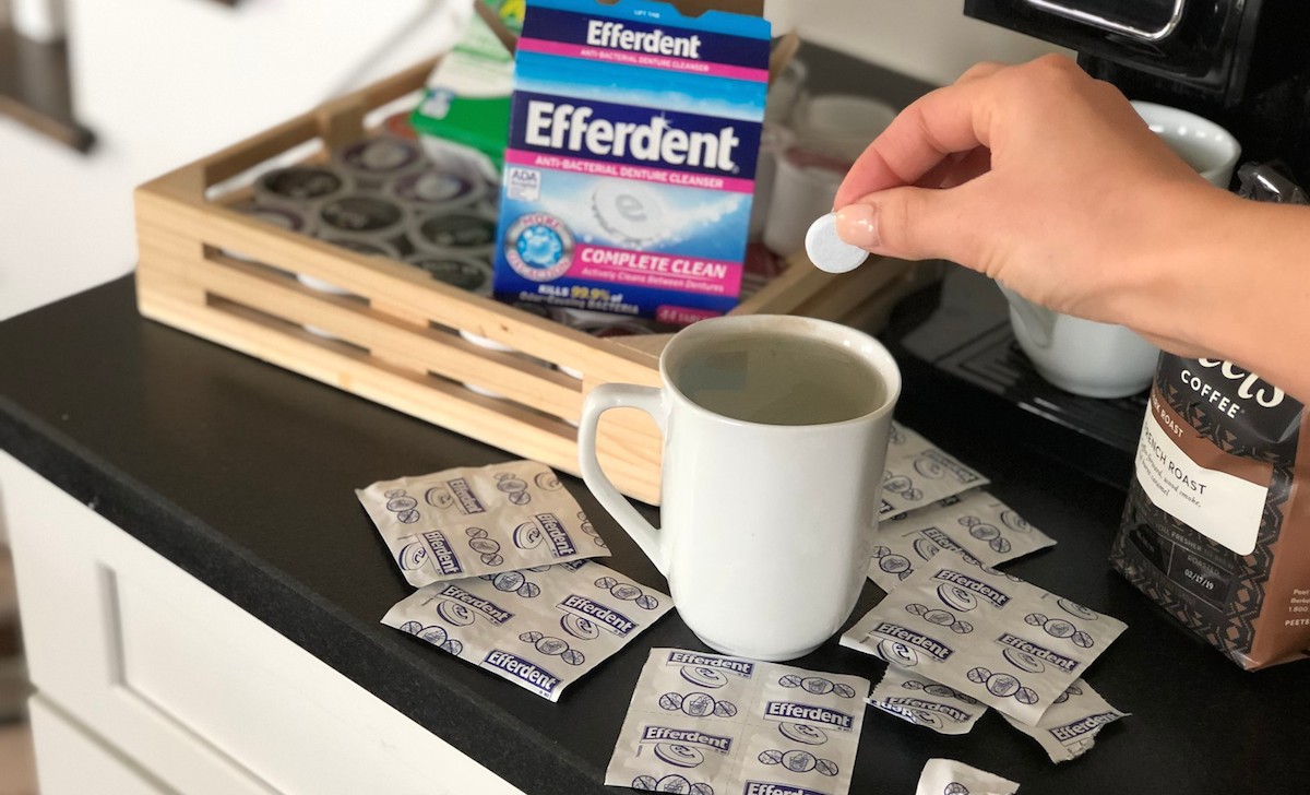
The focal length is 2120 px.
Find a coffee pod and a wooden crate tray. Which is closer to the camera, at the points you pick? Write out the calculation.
Coffee pod: pixel (435, 190), depth ≈ 94.2 cm
Wooden crate tray: pixel (424, 310), depth ≈ 83.5 cm
Comparison: 83.5 < 94.2
Closer to the camera: wooden crate tray
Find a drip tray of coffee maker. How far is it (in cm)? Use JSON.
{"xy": [1007, 379], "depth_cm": 86.5}
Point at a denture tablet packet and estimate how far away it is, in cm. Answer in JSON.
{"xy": [532, 621], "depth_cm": 74.6}
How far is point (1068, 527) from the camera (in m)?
0.82
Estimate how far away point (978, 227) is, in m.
0.67
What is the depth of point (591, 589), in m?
0.77
